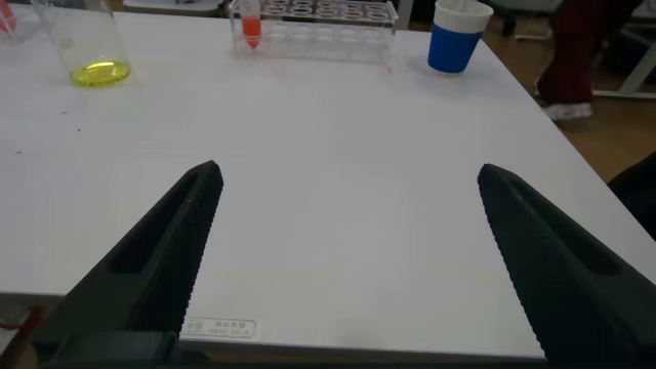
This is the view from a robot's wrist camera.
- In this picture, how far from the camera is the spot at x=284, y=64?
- 50.2 cm.
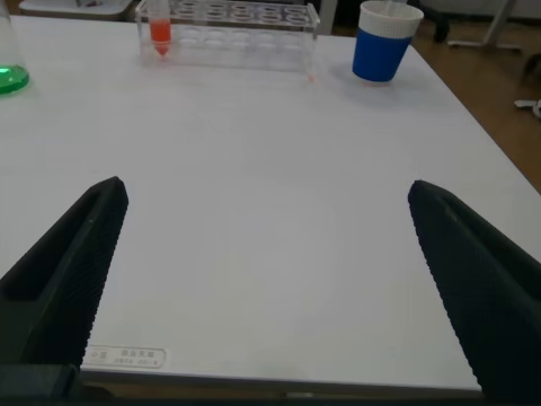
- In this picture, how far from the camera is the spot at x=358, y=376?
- 22.3 cm.
